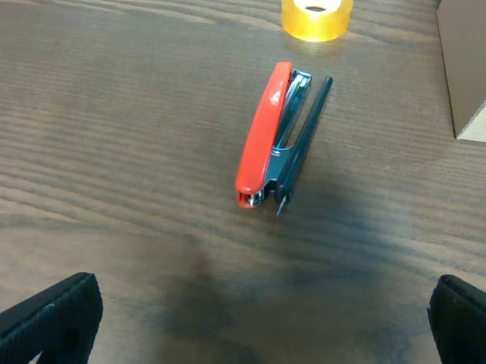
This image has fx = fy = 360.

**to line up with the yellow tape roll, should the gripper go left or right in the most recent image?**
right

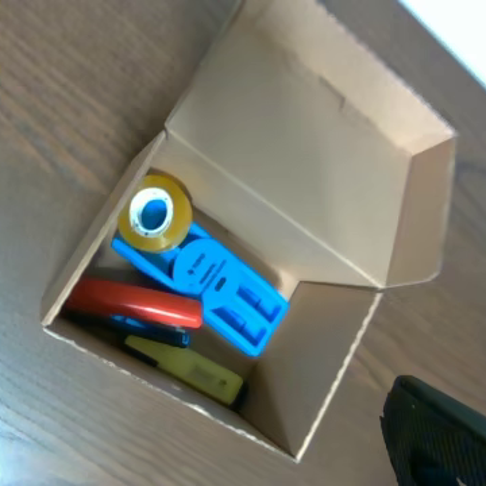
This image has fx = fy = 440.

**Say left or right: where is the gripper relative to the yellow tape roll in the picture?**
right

